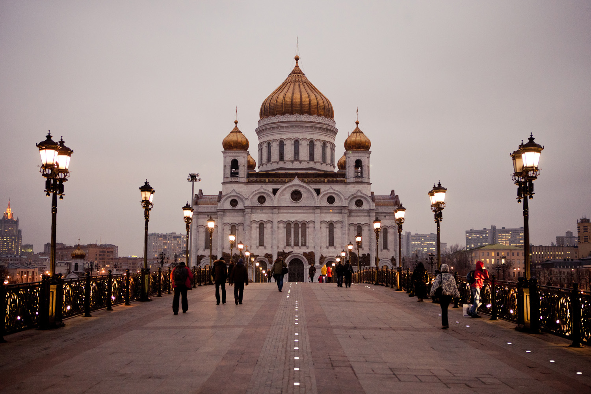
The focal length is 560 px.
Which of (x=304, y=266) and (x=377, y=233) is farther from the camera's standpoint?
(x=304, y=266)

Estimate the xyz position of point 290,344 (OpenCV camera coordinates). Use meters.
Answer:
(-0.08, 2.54, 9.69)

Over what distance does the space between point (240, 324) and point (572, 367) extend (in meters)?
6.59

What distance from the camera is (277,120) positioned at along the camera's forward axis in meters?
64.6

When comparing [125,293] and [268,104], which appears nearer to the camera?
[125,293]

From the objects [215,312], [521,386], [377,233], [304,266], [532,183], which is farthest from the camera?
[304,266]

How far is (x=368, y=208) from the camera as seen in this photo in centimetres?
6128

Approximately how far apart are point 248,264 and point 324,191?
11237 millimetres

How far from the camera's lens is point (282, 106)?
64750 millimetres

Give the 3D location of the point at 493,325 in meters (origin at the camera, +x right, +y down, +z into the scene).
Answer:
(4.41, 2.85, 12.57)

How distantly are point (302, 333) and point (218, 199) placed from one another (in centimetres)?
5380

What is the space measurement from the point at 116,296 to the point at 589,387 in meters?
13.1

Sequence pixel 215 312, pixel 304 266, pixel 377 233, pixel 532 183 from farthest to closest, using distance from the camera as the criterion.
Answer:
pixel 304 266
pixel 377 233
pixel 215 312
pixel 532 183

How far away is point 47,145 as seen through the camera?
40.3 feet

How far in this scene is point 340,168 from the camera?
69438mm

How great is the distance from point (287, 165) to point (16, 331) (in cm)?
5408

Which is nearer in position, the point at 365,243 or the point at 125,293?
the point at 125,293

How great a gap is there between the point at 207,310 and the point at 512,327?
783 cm

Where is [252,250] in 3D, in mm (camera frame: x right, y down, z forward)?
(-4551, 5632, 59594)

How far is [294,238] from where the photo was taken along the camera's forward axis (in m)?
60.1

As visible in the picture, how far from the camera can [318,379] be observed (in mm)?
7273

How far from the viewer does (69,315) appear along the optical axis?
1329 cm

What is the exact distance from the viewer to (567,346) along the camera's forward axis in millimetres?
9844
